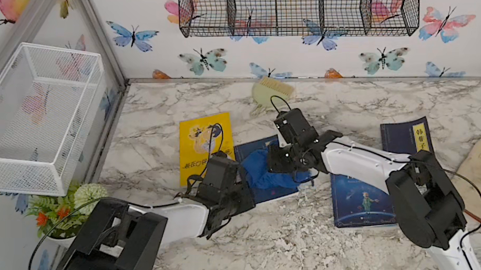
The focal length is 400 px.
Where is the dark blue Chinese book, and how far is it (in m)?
(240, 152), 1.050 m
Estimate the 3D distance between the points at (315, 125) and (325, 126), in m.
0.029
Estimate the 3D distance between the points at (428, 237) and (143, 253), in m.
0.398
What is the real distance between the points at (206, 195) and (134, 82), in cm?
65.1
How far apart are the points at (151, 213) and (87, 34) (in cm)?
75.1
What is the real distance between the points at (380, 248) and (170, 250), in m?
0.477
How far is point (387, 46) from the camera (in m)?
1.198
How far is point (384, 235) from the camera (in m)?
0.917
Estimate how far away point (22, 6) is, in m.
0.832
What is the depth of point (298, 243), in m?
0.904
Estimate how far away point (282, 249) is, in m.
0.899
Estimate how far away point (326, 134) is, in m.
0.804
